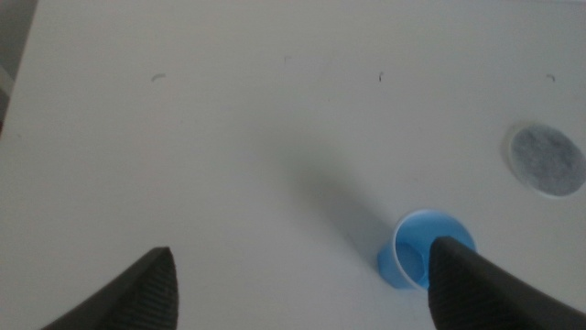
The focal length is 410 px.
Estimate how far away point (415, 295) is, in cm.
39.2
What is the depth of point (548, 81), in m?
0.550
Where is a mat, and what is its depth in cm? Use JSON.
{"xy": [547, 158], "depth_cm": 48.3}
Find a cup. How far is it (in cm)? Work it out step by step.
Position in the image: (420, 257)
Endpoints: (384, 279), (456, 220)
Size in pixels = sqrt((456 - 384)^2 + (279 - 220)^2) = 93 px
Actual size ≈ 8.6 cm
Distance = focal length * actual size / size in pixels = 410 * 8.6 / 93 = 37.9 cm
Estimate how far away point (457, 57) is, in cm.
54.1
